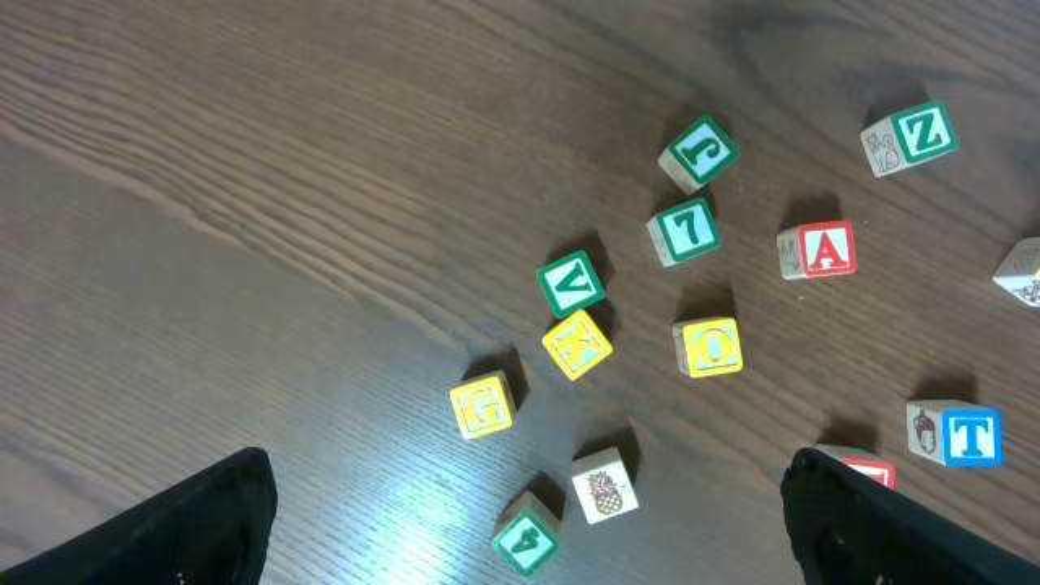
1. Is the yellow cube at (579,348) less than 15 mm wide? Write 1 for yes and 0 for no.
0
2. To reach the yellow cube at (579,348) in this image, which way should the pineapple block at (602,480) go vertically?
up
